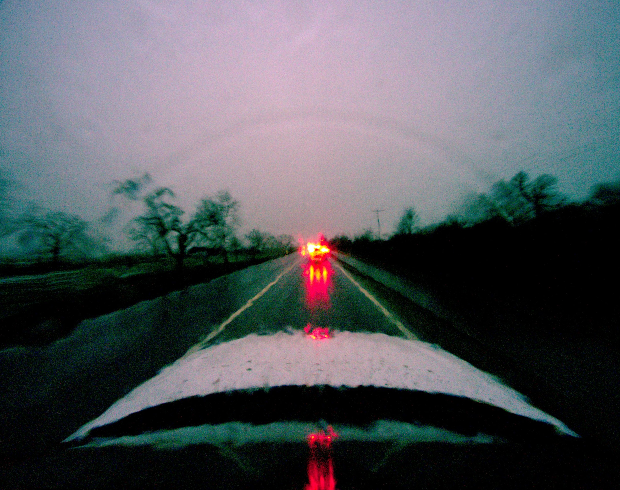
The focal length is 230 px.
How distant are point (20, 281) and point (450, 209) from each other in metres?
36.8

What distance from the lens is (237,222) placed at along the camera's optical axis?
36.3m

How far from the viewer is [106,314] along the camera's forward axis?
598 cm

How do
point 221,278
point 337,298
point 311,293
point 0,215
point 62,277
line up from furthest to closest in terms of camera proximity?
point 62,277, point 0,215, point 221,278, point 311,293, point 337,298

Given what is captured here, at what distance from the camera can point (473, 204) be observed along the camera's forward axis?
9.24 m

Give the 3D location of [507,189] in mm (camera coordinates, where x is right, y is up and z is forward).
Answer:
(45832, 12713, 54898)

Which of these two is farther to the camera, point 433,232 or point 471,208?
point 433,232

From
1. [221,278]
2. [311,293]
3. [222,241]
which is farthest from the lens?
[222,241]

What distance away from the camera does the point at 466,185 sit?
9.35m

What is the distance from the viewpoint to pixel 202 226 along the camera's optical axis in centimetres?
2570

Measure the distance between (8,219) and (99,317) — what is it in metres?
20.3

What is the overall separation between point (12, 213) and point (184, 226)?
443 inches

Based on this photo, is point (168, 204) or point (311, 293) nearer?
point (311, 293)

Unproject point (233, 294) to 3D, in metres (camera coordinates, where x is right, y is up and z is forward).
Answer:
(-2.66, -1.64, 7.63)

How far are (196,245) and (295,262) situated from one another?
13083 mm

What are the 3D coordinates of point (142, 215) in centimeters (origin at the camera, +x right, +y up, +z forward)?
(-1733, 277, 2345)

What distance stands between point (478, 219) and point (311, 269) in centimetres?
1481

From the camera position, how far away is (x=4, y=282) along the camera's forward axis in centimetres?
2186

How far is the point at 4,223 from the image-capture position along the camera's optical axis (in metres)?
16.8

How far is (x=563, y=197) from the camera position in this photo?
98.2ft

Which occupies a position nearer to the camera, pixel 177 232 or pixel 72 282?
pixel 72 282

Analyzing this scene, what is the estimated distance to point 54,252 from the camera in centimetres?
3631

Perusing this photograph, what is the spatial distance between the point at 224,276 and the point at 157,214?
16157 millimetres
